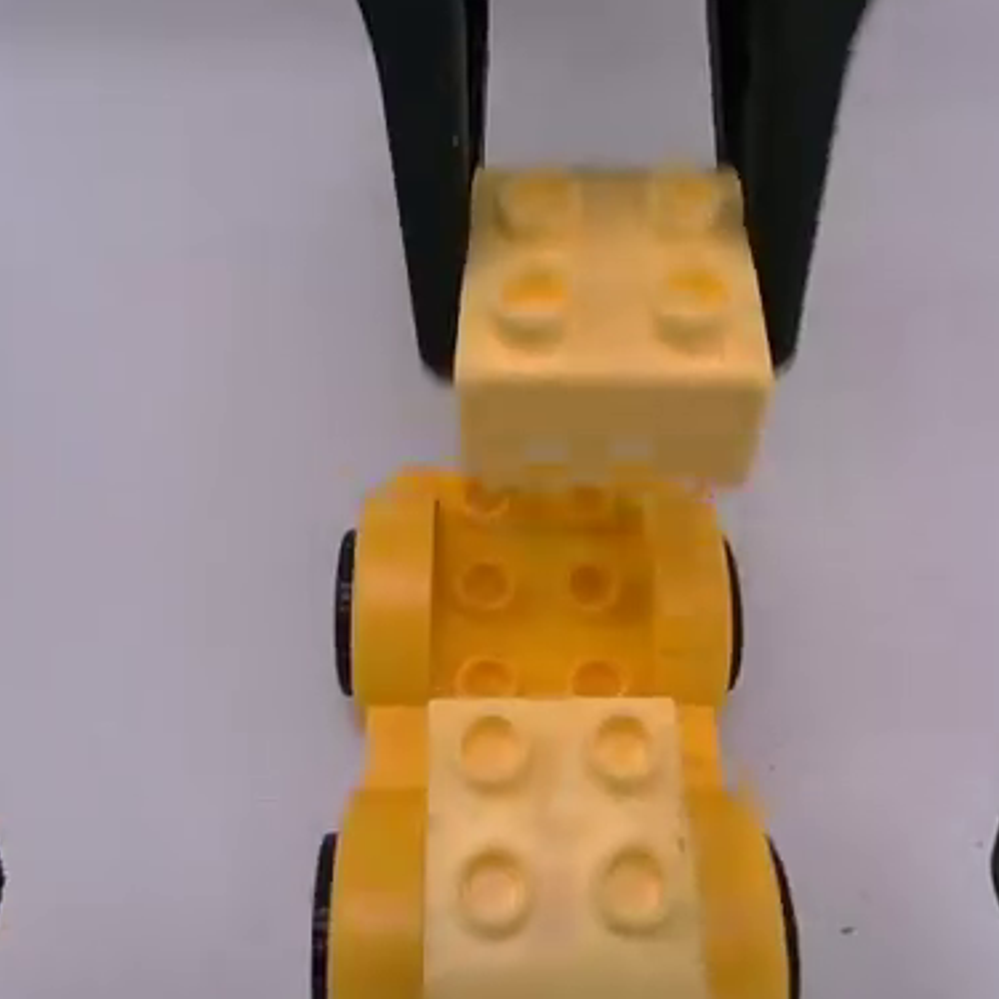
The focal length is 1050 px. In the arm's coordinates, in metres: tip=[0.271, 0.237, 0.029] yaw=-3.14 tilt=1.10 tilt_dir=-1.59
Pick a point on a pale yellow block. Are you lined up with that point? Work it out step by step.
Pale yellow block: at (563, 912)
Where the gripper would land if lowered vertically: (484, 907)
Gap right in the image: about 0.009 m
Gap up in the image: about 0.000 m
Image right, in the arm's axes = (cos(yaw), sin(yaw)) = (cos(-3.14), sin(-3.14)) = (-1.000, -0.002)
Image up, in the arm's axes = (-sin(yaw), cos(yaw)) = (0.002, -1.000)
Move = gap right * image right + gap up * image up = 0.009 * (-1.000, -0.002) + 0.000 * (0.002, -1.000) = (-0.009, 0.000) m
Target = tip + move = (0.271, 0.237) + (-0.009, 0.000) = (0.262, 0.237) m
Length of the move = sqrt((-0.009)^2 + 0.000^2) = 0.009 m
Lined up (within 0.02 m)? 0.009 < 0.02, so yes
